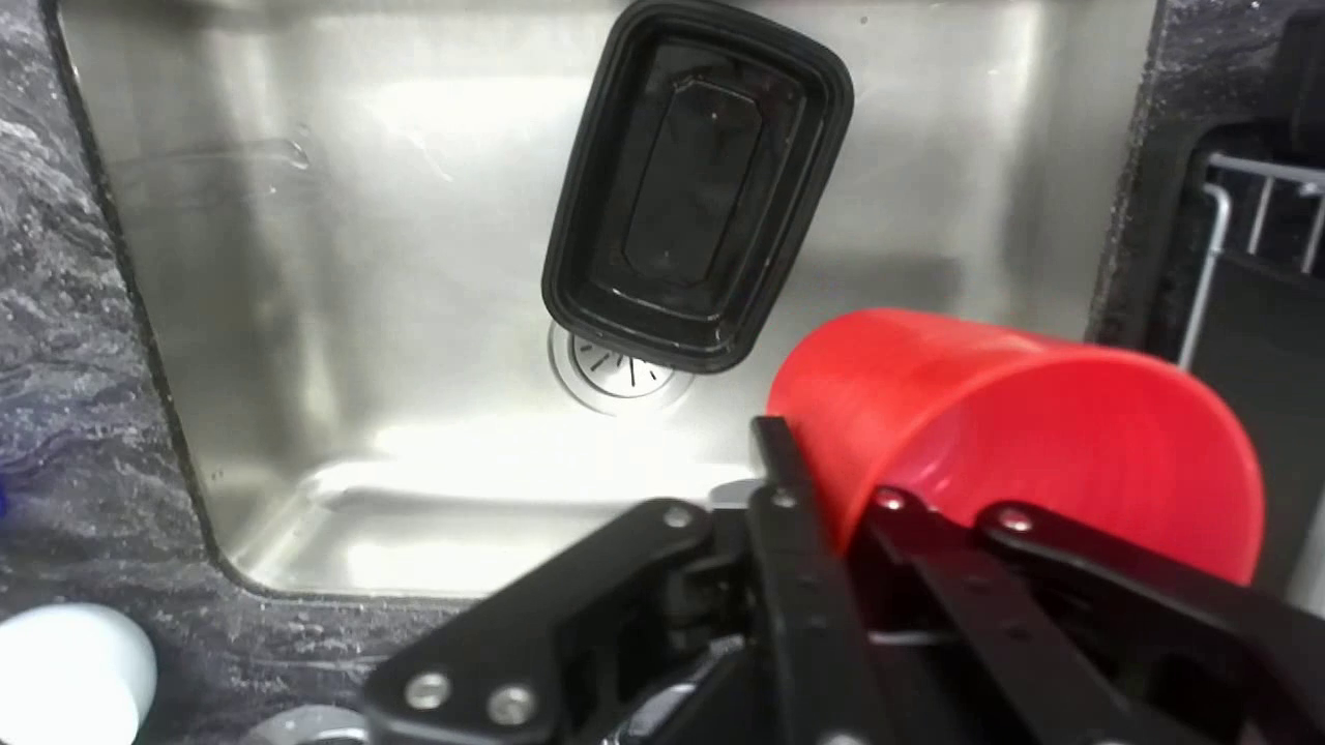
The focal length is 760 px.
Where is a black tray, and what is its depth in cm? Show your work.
Pixel: (715, 120)
Opposite edges: (575, 144), (809, 224)
Apparent span = √((809 − 575)² + (224 − 144)²) = 247 px
True span ≈ 16.1 cm
Depth = focal length × true span ÷ apparent span = 760 × 16.1 ÷ 247 = 49.5 cm
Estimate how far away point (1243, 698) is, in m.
0.10
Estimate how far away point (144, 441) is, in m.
0.49
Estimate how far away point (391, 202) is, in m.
0.55
